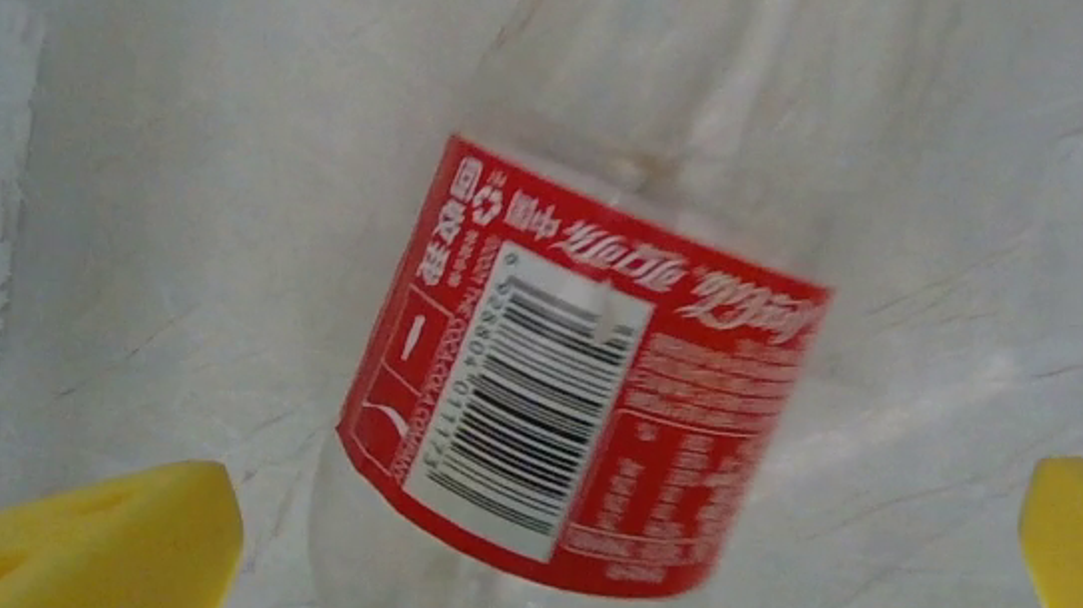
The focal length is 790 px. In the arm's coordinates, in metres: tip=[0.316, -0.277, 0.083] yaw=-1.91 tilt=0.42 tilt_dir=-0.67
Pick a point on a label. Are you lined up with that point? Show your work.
Label: at (565, 401)
Where the gripper would land: (628, 497)
Offset right in the image: about -0.007 m
Offset up in the image: about 0.012 m
Image right, in the arm's axes = (cos(yaw), sin(yaw)) = (cos(-1.91), sin(-1.91)) = (-0.333, -0.943)
Image up, in the arm's axes = (-sin(yaw), cos(yaw)) = (0.943, -0.333)
Move = offset right * image right + offset up * image up = -0.007 * (-0.333, -0.943) + 0.012 * (0.943, -0.333) = (0.014, 0.003) m
New position = tip + move = (0.316, -0.277) + (0.014, 0.003) = (0.330, -0.274) m
Length of the move = sqrt(0.014^2 + 0.003^2) = 0.014 m
Lined up (within 0.02 m)? 0.014 < 0.02, so yes
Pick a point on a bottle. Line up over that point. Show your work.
Bottle: at (605, 307)
Where the gripper would land: (628, 497)
Offset right in the image: about -0.003 m
Offset up in the image: about 0.023 m
Image right, in the arm's axes = (cos(yaw), sin(yaw)) = (cos(-1.91), sin(-1.91)) = (-0.333, -0.943)
Image up, in the arm's axes = (-sin(yaw), cos(yaw)) = (0.943, -0.333)
Move = offset right * image right + offset up * image up = -0.003 * (-0.333, -0.943) + 0.023 * (0.943, -0.333) = (0.023, -0.005) m
New position = tip + move = (0.316, -0.277) + (0.023, -0.005) = (0.339, -0.282) m
Length of the move = sqrt(0.023^2 + (-0.005)^2) = 0.024 m
Already lined up (within 0.02 m)? 0.024 >= 0.02, so no
